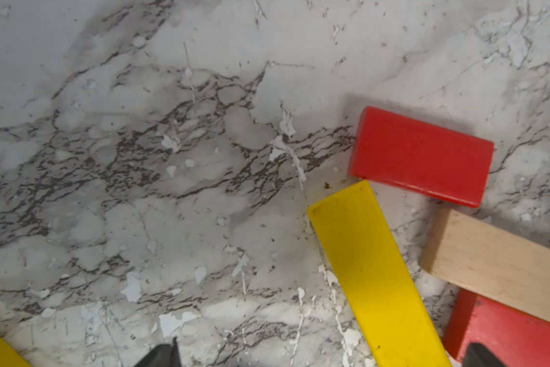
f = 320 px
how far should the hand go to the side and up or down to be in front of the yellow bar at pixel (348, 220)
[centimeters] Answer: right: 1.6 centimetres; up: 0.6 centimetres
